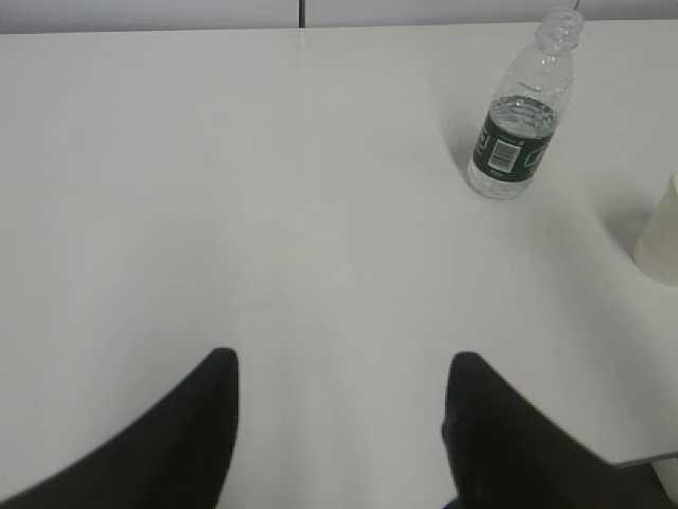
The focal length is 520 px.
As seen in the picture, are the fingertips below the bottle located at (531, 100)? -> yes
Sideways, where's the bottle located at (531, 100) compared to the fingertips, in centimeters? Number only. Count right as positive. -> 15.0
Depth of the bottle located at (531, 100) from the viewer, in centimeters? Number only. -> 42.1
